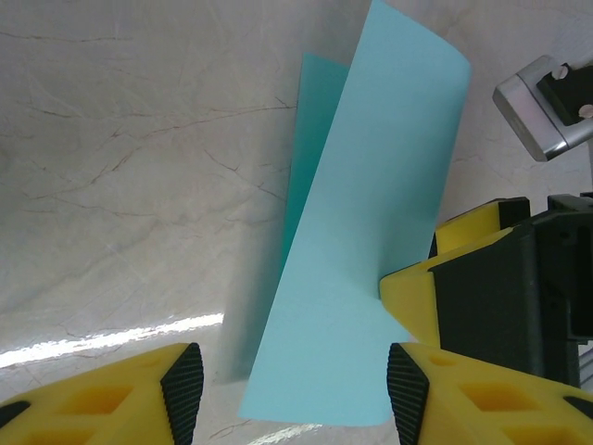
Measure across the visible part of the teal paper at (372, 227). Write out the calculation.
Physical span ≈ 20.3 cm
Opposite edges: (312, 423), (432, 33)
Span in the image = √((432 − 312)² + (423 − 33)²) = 408 px
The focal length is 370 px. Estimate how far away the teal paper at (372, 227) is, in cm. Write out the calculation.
Depth = focal length × physical span / span in the image = 370 × 20.3 / 408 = 18.4 cm
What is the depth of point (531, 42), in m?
0.285
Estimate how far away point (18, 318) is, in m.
0.125
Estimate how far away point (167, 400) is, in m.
0.070
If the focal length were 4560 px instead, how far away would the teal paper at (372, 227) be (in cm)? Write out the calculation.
Depth = focal length × physical span / span in the image = 4560 × 20.3 / 408 = 226.9 cm
